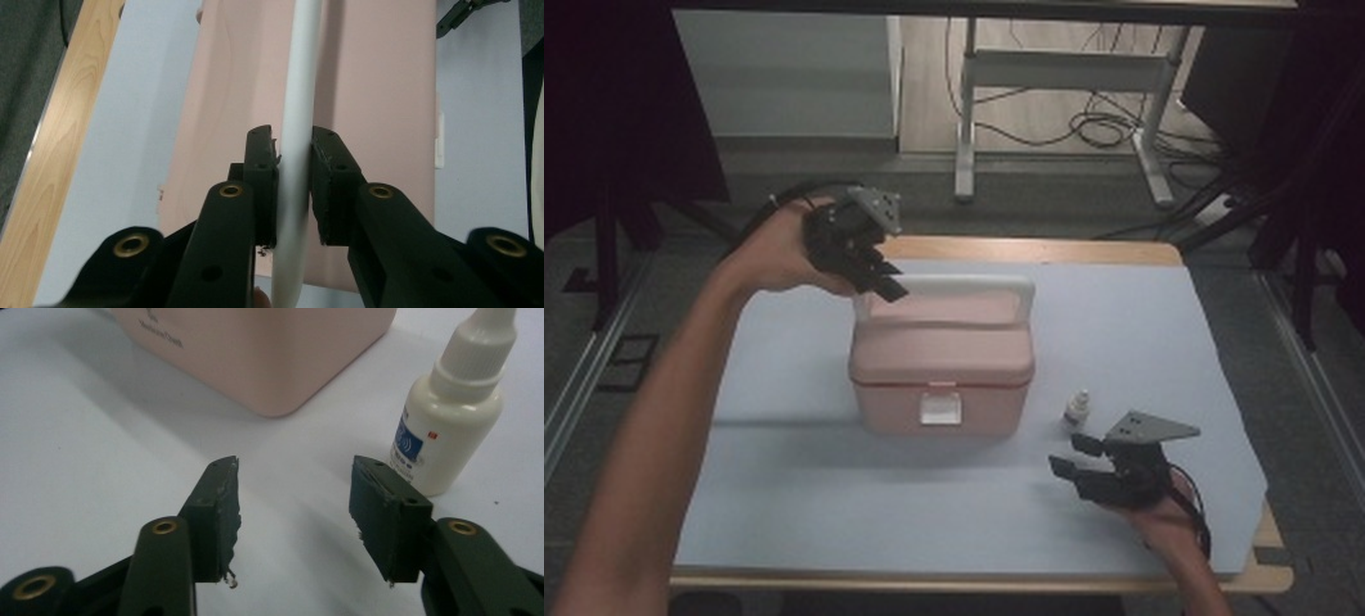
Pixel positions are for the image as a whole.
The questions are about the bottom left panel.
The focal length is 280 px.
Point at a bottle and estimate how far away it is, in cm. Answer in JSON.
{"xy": [450, 418], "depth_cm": 9.6}
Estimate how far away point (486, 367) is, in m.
0.083
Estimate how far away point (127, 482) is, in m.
0.164
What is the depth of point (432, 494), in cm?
13.1
